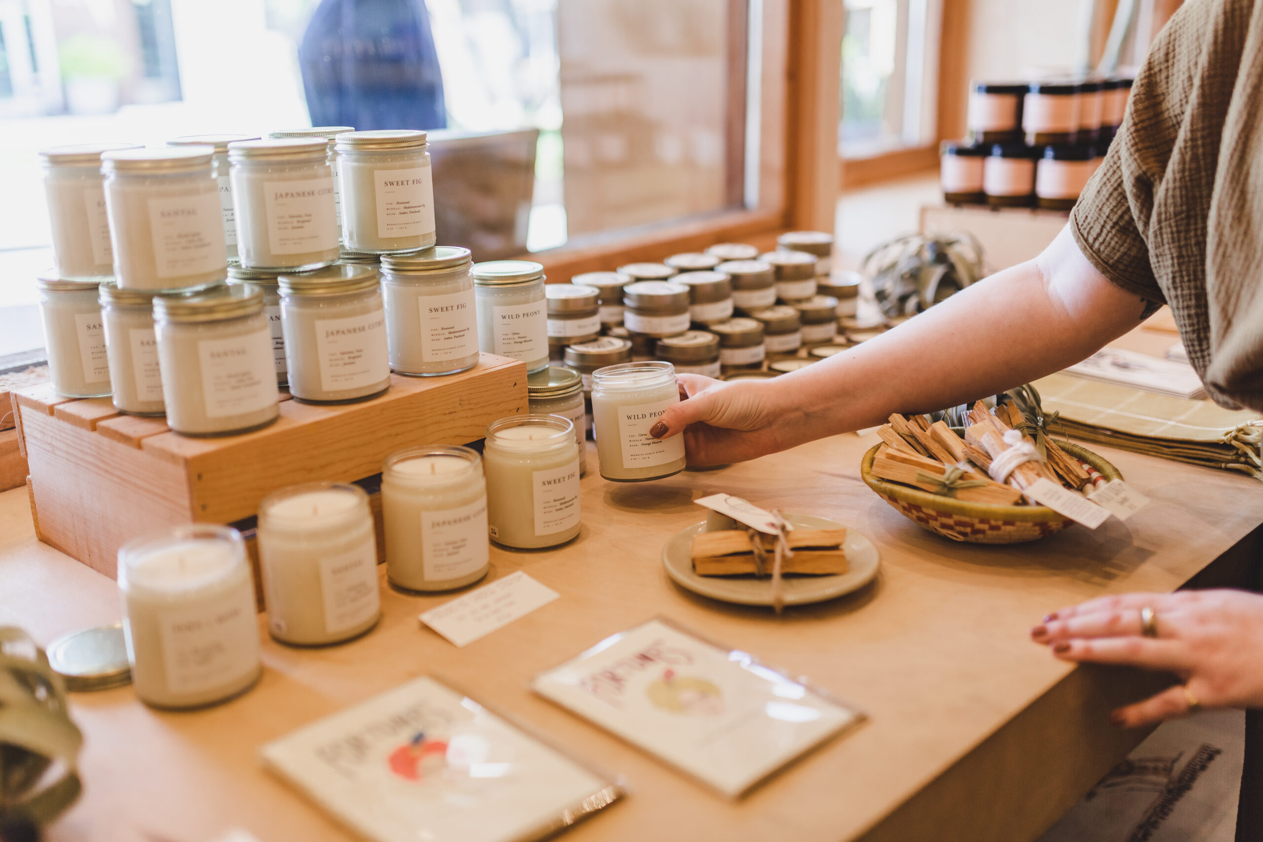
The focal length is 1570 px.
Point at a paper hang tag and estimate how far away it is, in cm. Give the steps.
Position in the image: (742, 513)
Edges: (698, 497), (791, 529)
Apparent size = √((791 - 698)² + (529 - 497)²) = 98 px
Actual size ≈ 6.2 cm
Distance from the camera = focal length · actual size / apparent size = 1570 · 6.2 / 98 = 99.3 cm
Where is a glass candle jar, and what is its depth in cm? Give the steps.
Position in the image: (188, 616)
Edges: (182, 525), (197, 706)
Apparent size = √((197 - 182)² + (706 - 525)²) = 182 px
Actual size ≈ 9.7 cm
Distance from the camera = focal length · actual size / apparent size = 1570 · 9.7 / 182 = 83.7 cm
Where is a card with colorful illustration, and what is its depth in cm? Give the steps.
Position in the image: (696, 703)
Edges: (537, 676), (858, 721)
Apparent size = √((858 - 537)² + (721 - 676)²) = 324 px
Actual size ≈ 17.4 cm
Distance from the camera = focal length · actual size / apparent size = 1570 · 17.4 / 324 = 84.3 cm
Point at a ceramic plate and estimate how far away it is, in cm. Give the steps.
Position in the image: (763, 588)
Edges: (667, 573), (879, 566)
Apparent size = √((879 - 667)² + (573 - 566)²) = 212 px
Actual size ≈ 12.9 cm
Distance from the camera = focal length · actual size / apparent size = 1570 · 12.9 / 212 = 95.5 cm
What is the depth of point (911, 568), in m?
0.999
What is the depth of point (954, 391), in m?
1.120
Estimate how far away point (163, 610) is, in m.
0.825
